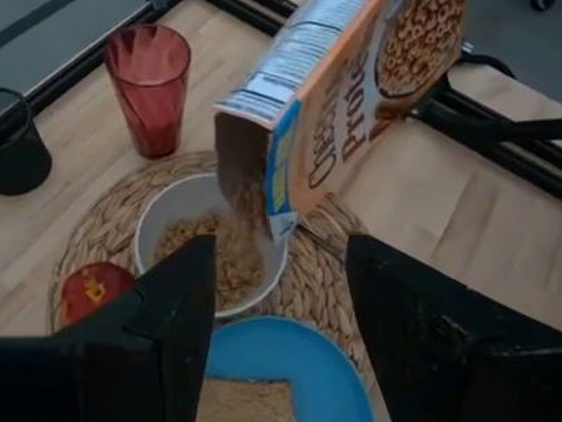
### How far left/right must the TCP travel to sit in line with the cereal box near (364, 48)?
7.2cm to the right

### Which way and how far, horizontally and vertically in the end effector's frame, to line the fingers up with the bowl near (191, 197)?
7.3cm to the left, then 13.0cm down

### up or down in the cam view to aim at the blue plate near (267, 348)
down

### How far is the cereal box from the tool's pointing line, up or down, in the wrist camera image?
3.5cm up

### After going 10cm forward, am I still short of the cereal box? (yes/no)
yes

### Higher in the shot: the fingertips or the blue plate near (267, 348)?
the fingertips

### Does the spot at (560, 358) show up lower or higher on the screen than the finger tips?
lower

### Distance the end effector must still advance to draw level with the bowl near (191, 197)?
35.5cm

